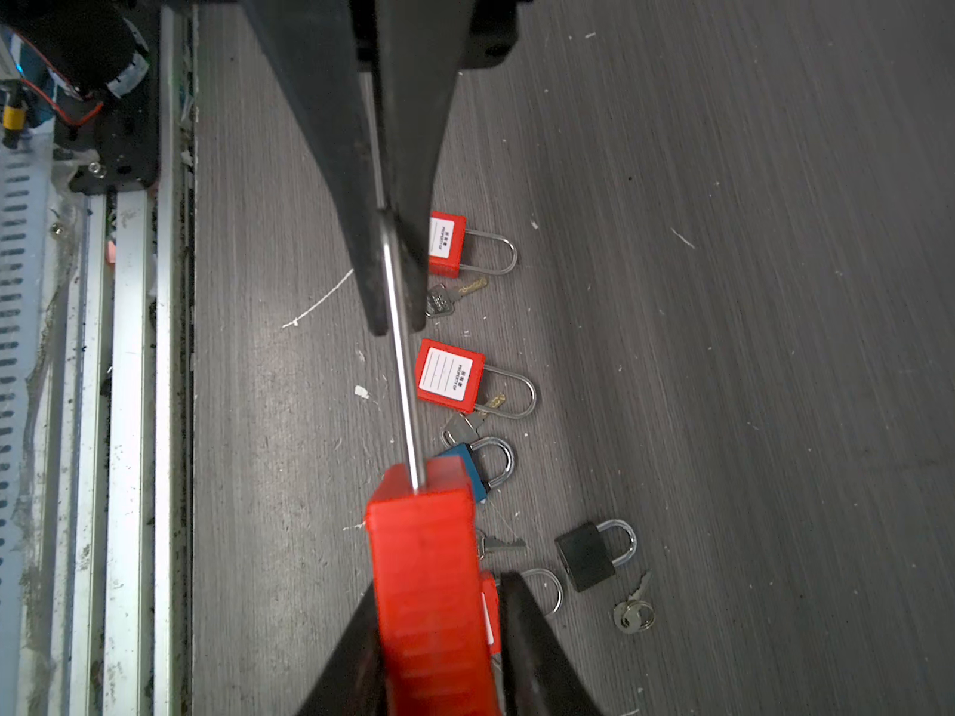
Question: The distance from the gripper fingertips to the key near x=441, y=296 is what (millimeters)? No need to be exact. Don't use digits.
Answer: two hundred twenty-six millimetres

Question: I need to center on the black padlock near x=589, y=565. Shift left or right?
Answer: right

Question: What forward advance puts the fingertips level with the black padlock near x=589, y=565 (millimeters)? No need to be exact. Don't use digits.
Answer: one hundred thirteen millimetres

